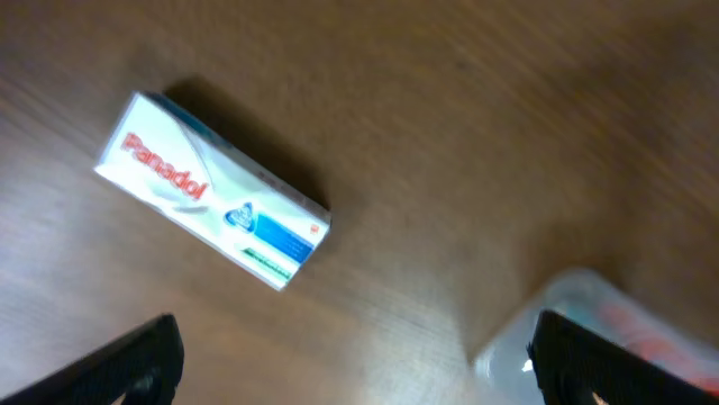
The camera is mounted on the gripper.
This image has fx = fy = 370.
the move, not forward, that aims the claw at the white red-lettered box seen at (169, 161)?
Answer: 9.9 centimeters to the left, then 0.9 centimeters up
Teleop check — nudging the hand 20 centimeters forward, would it still be short of the white red-lettered box seen at (169, 161)? Write 1 for yes and 0 for no.
Answer: 0
